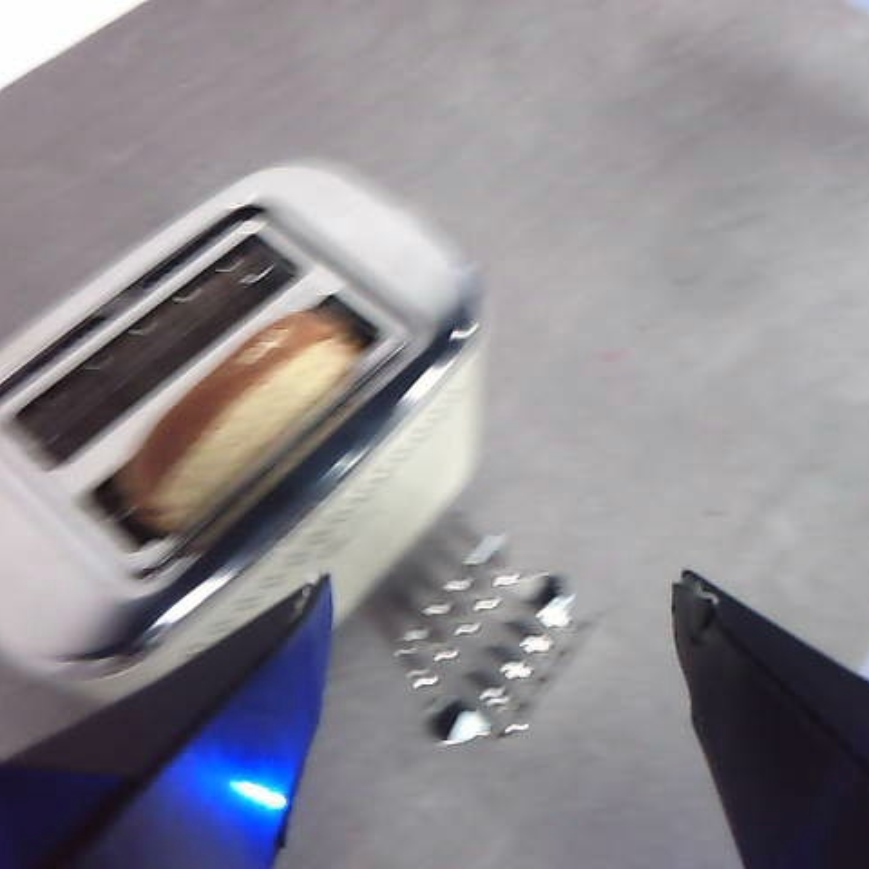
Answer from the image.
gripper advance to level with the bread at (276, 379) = 202 mm
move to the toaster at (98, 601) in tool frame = Left by 156 mm, then down by 100 mm, then forward by 161 mm
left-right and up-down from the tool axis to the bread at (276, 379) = Left by 92 mm, then down by 23 mm
